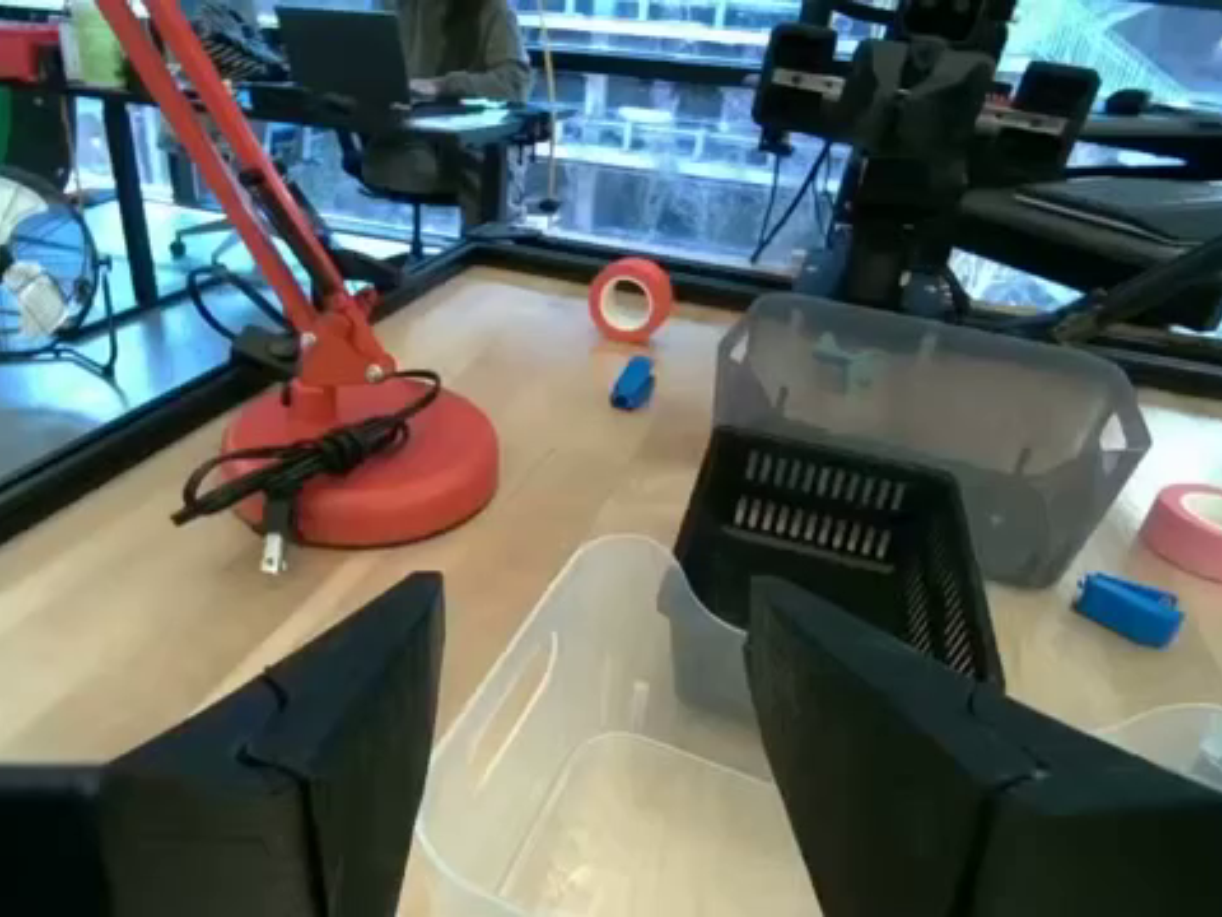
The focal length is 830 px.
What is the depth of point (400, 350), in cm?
61.5
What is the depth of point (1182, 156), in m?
1.078
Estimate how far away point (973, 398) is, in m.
0.513
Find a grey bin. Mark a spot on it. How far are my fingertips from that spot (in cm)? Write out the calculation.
Where the fingertips would meet: at (590, 610), depth ≈ 11.0 cm
Grey bin: at (973, 403), depth ≈ 51.4 cm
Forward = object depth − fingertip depth = 51.4 − 11.0 = 40.4 cm
Right of the fingertips ≈ 27.8 cm
Down from the fingertips ≈ -5.8 cm
Distance = √(forward² + right² + down²) = √(40.4² + 27.8² + (-5.8)²) = 49.4 cm
